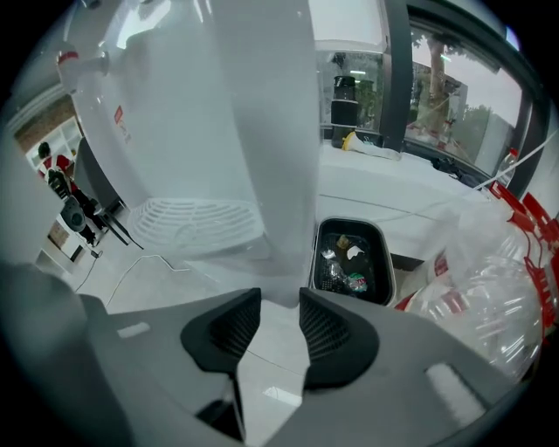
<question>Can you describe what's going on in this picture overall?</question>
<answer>A gripper with two dark, ribbed fingers points into a bright room with a pale floor, facing a large white appliance-like object with a slotted tray. Beyond it are a black bin with some litter in it, a clear plastic bag with red parts on the right, and windows looking out on a tree. On the left, a figure in red and black stands near a dark chair.</answer>
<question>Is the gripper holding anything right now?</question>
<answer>No, there is nothing visible between its two black fingers.</answer>
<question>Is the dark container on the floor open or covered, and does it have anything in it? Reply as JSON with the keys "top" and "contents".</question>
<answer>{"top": "open", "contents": "some items inside"}</answer>
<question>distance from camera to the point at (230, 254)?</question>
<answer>Around 8.3 centimetres</answer>
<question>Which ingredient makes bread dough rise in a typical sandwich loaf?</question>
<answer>Yeast</answer>
